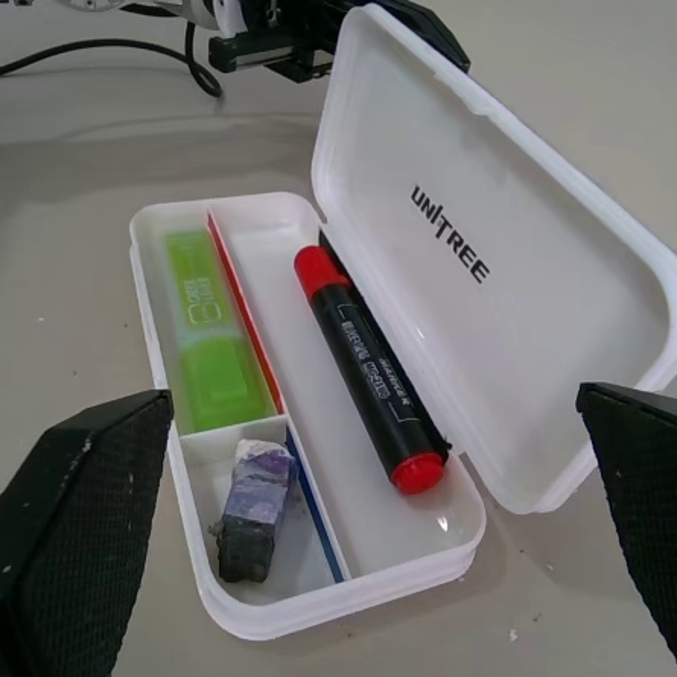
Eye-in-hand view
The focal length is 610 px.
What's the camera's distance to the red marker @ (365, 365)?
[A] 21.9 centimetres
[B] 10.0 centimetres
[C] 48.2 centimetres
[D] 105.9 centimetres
[A]
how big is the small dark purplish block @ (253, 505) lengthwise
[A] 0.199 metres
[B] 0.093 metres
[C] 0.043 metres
[C]
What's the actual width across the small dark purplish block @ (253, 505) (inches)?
0.7 inches
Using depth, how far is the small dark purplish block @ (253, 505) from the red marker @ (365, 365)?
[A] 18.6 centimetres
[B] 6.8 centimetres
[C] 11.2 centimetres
[B]
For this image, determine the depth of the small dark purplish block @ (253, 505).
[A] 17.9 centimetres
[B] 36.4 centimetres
[A]
